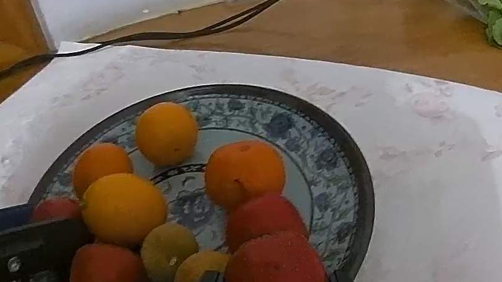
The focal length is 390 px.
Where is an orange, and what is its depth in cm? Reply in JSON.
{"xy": [165, 134], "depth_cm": 18.6}
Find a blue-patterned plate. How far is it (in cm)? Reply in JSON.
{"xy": [328, 182], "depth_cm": 18.0}
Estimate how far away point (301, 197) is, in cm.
17.9
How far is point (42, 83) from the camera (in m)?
0.318
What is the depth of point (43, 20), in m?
0.358
